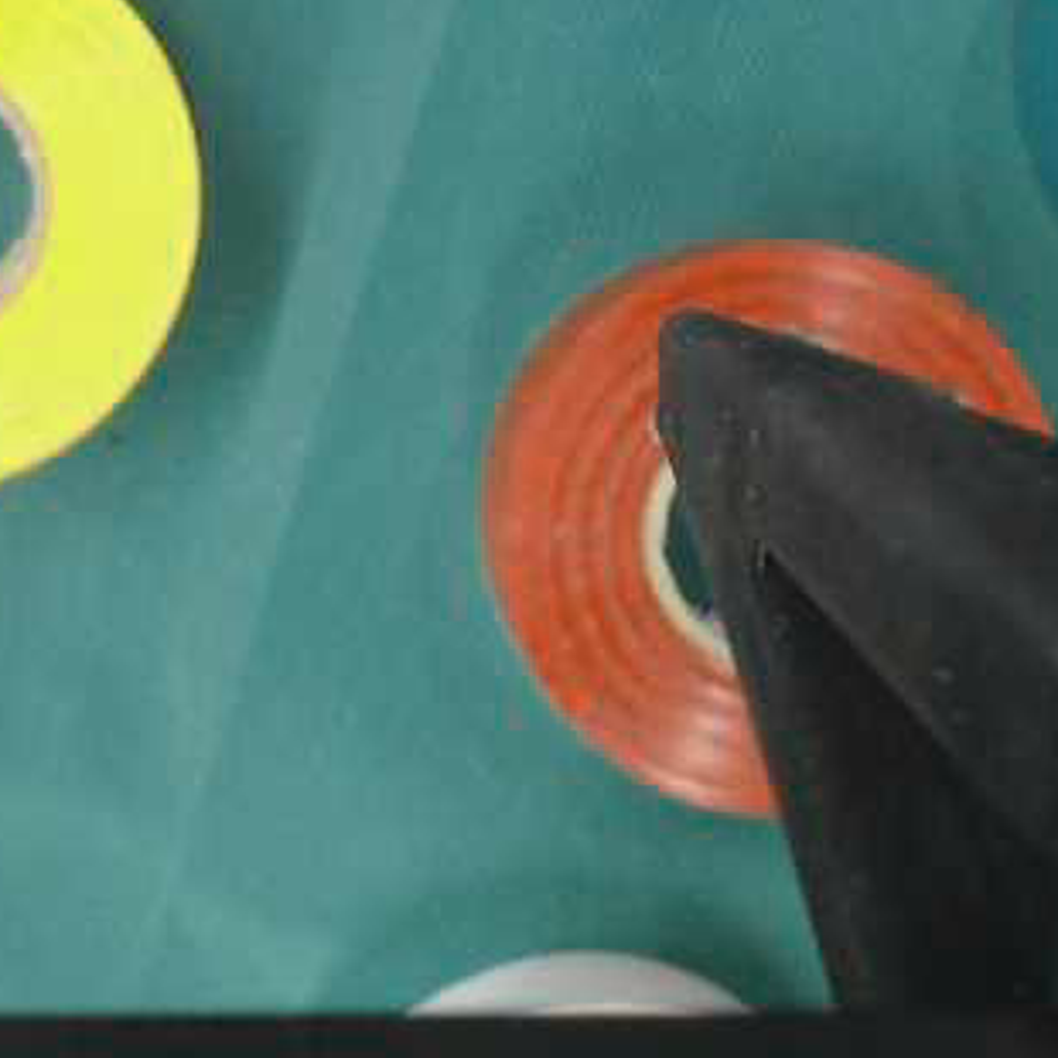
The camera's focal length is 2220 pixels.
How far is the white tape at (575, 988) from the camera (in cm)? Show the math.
Real size ≈ 3.5 cm
Edge pixels: (452, 982), (718, 982)
Size in pixels = 718 - 452 = 266 px
Depth = focal length · real size / size in pixels = 2220 · 3.5 / 266 = 29.2 cm
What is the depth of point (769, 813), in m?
0.279
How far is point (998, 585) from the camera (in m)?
0.095
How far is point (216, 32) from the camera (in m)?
0.283
